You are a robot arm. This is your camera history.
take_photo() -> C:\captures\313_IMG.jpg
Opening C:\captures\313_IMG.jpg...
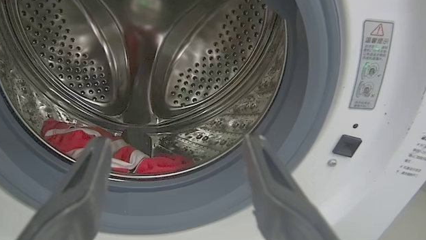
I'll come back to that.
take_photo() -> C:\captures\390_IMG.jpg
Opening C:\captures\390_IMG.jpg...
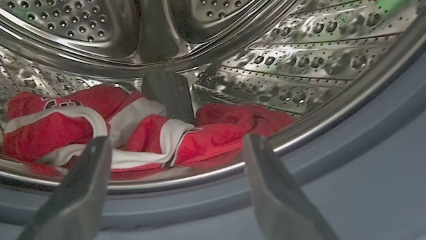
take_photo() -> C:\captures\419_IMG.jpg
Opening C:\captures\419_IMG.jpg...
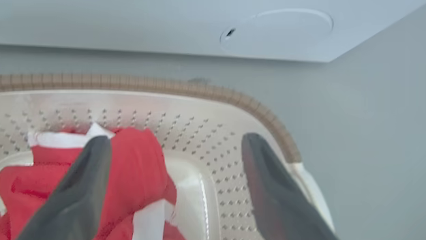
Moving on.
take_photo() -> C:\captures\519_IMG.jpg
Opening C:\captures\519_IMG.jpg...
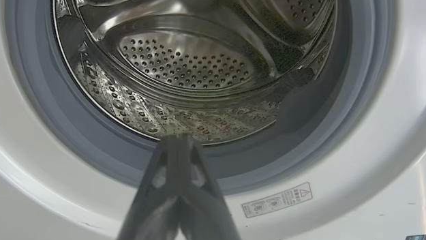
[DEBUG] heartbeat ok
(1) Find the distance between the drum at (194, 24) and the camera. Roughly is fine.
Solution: 680 millimeters
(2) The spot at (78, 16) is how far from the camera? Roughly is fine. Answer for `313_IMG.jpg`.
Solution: 610 millimeters
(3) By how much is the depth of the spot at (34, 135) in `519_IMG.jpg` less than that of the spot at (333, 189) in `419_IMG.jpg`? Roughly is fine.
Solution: 81 millimeters
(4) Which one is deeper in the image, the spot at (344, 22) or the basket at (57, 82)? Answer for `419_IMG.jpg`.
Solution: the spot at (344, 22)
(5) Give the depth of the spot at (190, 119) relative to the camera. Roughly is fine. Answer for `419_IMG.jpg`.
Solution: 299 millimeters
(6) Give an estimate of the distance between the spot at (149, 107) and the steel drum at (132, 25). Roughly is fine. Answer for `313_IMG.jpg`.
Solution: 181 millimeters
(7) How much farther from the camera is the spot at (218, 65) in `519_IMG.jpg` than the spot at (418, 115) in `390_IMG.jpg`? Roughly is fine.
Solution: 559 millimeters
